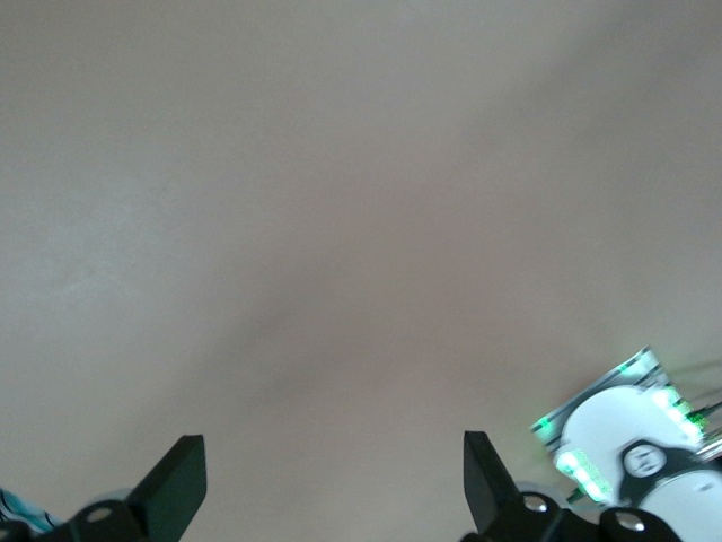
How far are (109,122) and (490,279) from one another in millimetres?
453

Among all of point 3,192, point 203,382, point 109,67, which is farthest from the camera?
point 203,382

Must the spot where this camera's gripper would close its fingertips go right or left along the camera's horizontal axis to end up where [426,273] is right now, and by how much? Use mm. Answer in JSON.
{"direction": "right", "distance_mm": 86}

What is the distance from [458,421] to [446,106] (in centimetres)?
41.5

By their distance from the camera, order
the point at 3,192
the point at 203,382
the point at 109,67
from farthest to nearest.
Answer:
1. the point at 203,382
2. the point at 3,192
3. the point at 109,67

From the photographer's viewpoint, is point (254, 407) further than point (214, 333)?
Yes

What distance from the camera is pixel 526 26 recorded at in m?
0.443

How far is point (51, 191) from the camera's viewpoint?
45.4 centimetres

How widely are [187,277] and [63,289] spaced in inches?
5.48

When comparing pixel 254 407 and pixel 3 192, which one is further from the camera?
pixel 254 407

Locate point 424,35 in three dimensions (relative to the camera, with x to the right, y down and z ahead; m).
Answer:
(0.061, -0.242, 0.437)

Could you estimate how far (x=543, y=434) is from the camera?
638mm

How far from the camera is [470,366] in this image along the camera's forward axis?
22.93 inches

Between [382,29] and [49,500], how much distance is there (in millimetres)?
724

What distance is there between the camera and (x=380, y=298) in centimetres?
53.5

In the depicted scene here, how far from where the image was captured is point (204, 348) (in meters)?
0.534

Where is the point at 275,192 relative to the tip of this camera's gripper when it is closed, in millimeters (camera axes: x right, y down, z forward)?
(-87, -153, 313)

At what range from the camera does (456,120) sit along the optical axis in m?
0.470

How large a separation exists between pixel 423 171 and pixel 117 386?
1.493 feet

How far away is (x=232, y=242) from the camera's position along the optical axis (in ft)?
1.615

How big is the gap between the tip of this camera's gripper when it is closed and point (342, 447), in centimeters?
47.9

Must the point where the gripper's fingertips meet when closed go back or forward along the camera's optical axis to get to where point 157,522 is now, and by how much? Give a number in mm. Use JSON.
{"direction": "back", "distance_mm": 48}

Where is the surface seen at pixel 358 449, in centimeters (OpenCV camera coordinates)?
(-0.9, 24.4, 61.2)

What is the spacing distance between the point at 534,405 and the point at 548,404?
0.022 m

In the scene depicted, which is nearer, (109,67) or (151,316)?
(109,67)

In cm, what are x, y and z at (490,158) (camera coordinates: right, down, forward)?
(14.0, -13.1, 48.8)

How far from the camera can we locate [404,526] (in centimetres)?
67.4
